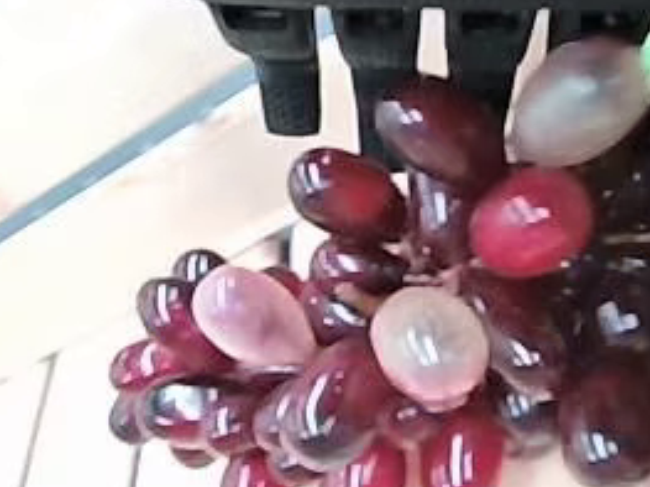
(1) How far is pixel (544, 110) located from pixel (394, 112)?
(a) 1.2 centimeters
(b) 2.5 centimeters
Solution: (b) 2.5 centimeters
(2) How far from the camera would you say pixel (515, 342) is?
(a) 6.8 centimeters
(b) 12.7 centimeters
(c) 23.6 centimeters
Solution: (b) 12.7 centimeters
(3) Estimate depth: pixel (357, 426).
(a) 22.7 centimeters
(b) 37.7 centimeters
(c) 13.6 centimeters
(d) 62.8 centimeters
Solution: (c) 13.6 centimeters
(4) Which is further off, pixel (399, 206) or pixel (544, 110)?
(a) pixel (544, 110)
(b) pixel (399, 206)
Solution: (b) pixel (399, 206)
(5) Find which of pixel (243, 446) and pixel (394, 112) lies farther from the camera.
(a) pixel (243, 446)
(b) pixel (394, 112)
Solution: (a) pixel (243, 446)
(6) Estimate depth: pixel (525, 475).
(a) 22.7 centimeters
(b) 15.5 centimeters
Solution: (b) 15.5 centimeters
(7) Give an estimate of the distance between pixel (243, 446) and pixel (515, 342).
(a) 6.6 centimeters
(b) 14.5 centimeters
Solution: (a) 6.6 centimeters
